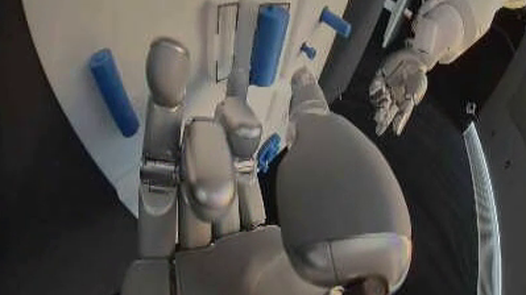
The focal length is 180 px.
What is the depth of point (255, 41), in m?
0.149
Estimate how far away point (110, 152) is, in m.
0.113
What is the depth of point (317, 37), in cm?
25.8
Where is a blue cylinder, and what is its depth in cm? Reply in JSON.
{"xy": [273, 20], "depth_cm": 13.4}
